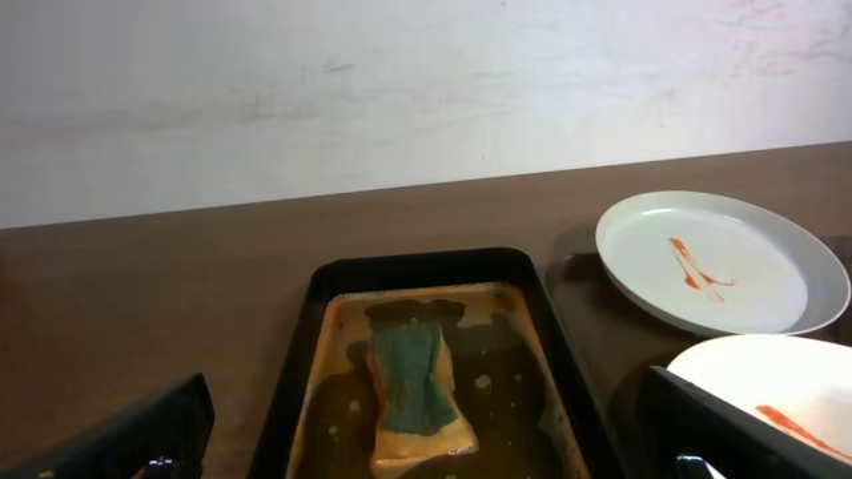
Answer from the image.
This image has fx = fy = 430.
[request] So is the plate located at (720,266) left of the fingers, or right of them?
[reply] Hmm, right.
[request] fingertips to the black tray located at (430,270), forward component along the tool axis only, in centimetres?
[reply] About 27.0 centimetres along the axis.
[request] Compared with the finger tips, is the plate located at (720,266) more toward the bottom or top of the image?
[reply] The plate located at (720,266) is closer to the top edge than the finger tips.
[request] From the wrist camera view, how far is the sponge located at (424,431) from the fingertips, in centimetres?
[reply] Roughly 17.7 centimetres.
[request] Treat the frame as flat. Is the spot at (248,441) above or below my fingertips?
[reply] The spot at (248,441) appears below the fingertips in the frame.
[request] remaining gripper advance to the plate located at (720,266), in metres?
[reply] Close to 0.265 metres.
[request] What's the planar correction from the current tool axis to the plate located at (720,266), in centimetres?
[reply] Shift 26.4 centimetres right and 11.8 centimetres down.
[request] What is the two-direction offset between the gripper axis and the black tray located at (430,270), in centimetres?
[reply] Shift 0.4 centimetres right and 12.5 centimetres down.
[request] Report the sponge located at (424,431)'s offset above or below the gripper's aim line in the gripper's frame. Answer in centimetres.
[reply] Move the gripper 14.1 centimetres down.
